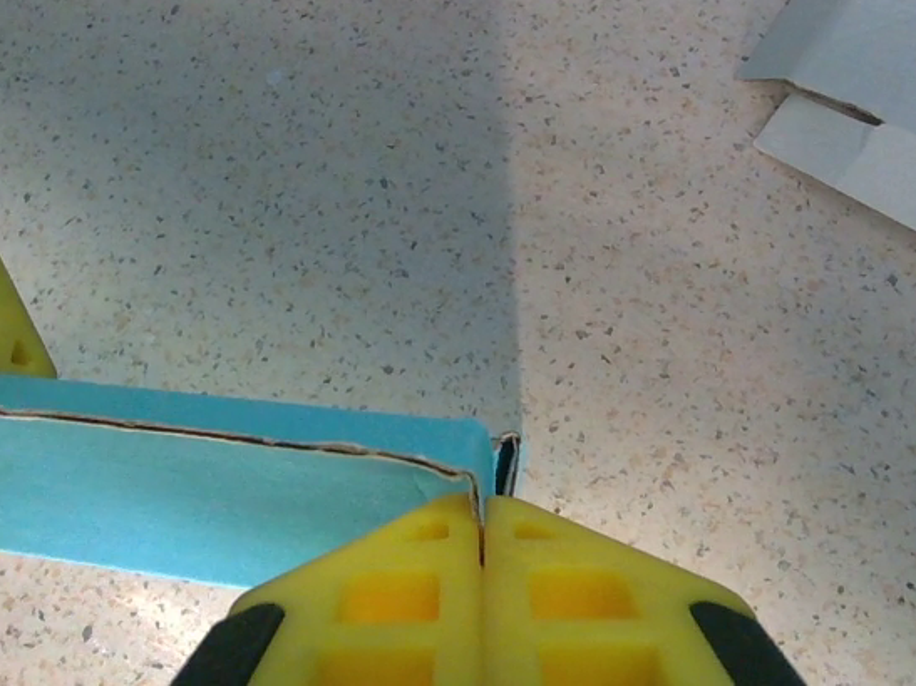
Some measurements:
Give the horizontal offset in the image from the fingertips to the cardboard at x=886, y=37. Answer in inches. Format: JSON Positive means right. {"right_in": 5.6}
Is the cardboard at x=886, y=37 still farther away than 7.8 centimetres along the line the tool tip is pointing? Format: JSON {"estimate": true}
